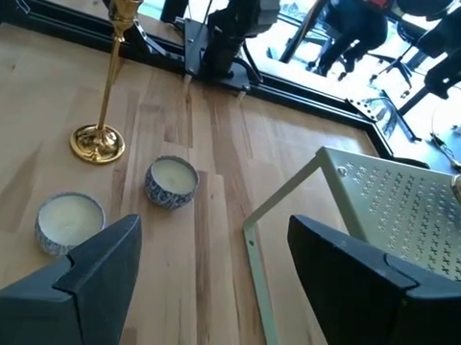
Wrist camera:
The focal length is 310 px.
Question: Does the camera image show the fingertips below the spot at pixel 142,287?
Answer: no

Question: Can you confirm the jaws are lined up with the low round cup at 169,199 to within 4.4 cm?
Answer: no

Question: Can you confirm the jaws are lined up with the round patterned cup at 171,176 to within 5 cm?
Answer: no

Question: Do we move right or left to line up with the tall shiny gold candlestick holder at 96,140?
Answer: left

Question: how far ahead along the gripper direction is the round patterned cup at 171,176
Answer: 24.1 cm

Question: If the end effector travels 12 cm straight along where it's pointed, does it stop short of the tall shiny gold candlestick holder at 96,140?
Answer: yes

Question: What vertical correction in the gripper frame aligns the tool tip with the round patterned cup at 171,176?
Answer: 7.5 cm down

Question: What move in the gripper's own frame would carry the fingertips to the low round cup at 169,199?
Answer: 3.6 cm left, 9.4 cm down, 22.0 cm forward

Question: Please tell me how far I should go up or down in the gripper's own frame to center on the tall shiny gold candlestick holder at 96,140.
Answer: 3.9 cm down

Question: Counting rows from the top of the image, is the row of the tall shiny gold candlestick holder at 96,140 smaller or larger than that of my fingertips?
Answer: smaller

